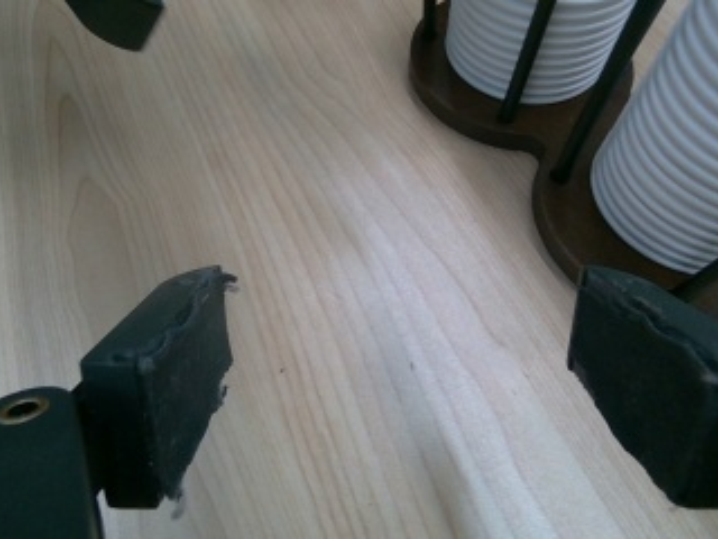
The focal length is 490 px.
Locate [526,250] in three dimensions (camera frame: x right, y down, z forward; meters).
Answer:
(0.068, -0.008, 0.198)

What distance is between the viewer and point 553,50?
194 mm

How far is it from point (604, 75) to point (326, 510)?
167mm

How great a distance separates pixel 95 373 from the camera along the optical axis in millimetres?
64

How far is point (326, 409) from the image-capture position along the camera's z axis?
170mm

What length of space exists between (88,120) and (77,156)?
0.023 meters

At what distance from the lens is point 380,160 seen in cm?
22.2

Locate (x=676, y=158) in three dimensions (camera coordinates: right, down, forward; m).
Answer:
(0.100, -0.035, 0.152)

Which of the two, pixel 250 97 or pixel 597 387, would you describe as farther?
pixel 250 97

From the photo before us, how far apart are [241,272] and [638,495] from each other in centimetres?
16.0

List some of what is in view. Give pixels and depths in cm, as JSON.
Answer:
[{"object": "thin black upright rod", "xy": [600, 95], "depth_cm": 16.3}]

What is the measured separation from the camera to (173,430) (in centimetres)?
7.2

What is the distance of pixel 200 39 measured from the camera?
266mm

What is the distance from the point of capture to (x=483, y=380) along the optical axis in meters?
0.174

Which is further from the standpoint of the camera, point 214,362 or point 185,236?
point 185,236

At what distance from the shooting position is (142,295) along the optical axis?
193mm

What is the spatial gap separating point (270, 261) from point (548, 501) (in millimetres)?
132

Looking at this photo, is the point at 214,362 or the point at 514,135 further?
the point at 514,135
